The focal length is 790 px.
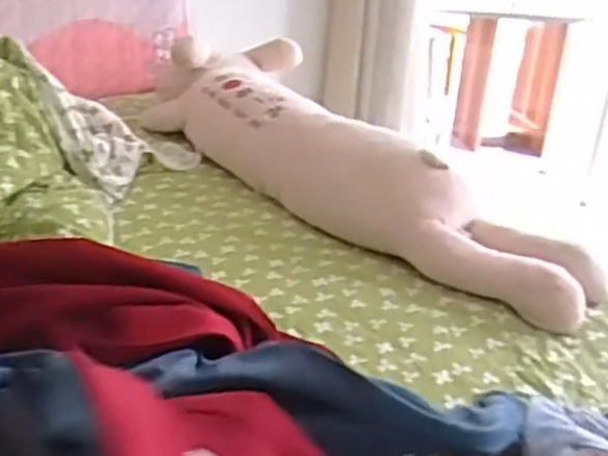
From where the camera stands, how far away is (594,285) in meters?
1.282

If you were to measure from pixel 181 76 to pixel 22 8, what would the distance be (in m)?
0.458

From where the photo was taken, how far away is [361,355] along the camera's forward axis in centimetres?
110.2

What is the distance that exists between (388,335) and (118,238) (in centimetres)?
54.4

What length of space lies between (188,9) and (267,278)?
1245 mm

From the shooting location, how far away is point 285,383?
0.664 meters

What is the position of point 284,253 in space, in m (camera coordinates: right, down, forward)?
(-0.034, 0.045, 1.405)

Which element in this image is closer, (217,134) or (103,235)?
(103,235)

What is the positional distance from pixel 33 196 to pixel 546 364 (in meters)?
0.894

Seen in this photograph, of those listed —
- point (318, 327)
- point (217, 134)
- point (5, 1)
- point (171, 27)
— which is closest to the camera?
point (318, 327)

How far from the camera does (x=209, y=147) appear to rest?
179.1 cm

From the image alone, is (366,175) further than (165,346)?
Yes

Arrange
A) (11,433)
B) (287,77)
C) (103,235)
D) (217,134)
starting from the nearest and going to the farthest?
(11,433)
(103,235)
(217,134)
(287,77)

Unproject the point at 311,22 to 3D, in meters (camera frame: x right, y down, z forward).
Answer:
(0.027, -0.709, 2.719)

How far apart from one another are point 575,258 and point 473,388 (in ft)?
1.186

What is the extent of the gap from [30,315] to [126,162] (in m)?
0.765

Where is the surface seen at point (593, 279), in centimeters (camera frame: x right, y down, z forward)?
(46.7, 8.3, 128.1)

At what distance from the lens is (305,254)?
140.0cm

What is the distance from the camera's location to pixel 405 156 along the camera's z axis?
138.8cm

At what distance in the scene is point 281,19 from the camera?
2.455 m

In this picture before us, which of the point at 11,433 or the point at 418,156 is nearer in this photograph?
the point at 11,433

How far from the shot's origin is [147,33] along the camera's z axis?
224.9 cm

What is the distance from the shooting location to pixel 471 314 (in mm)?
1220
